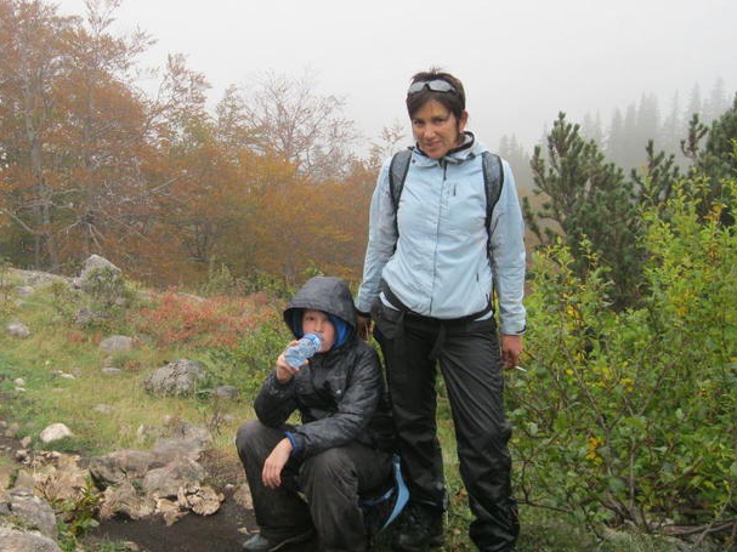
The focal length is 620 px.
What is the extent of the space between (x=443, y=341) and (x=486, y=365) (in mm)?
206

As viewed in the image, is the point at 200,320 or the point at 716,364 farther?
the point at 200,320

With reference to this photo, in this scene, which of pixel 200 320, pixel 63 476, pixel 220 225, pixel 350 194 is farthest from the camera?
pixel 350 194

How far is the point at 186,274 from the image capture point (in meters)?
20.3

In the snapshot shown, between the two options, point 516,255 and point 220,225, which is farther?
point 220,225

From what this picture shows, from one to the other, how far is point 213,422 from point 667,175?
557 centimetres

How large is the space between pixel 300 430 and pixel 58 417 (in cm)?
363

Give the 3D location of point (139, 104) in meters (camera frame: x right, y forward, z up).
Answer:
(-6.98, 18.44, 5.20)

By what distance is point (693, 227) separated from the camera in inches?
130

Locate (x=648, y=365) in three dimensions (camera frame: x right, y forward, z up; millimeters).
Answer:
(1274, 2976, -411)

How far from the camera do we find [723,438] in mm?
2728

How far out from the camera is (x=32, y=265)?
62.0 ft

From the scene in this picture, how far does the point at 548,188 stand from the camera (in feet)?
25.1

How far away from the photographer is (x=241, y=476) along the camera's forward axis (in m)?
3.97

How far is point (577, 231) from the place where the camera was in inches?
277

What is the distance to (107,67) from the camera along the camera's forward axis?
17886mm

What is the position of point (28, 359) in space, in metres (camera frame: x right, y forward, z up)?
(-4.14, 7.28, -1.02)

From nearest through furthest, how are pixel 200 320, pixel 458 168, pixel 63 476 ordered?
pixel 458 168 < pixel 63 476 < pixel 200 320

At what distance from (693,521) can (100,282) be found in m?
8.68

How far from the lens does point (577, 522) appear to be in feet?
9.43

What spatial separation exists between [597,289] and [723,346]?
0.58 m

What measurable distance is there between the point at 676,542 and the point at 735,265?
1.27 m

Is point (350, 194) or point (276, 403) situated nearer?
point (276, 403)
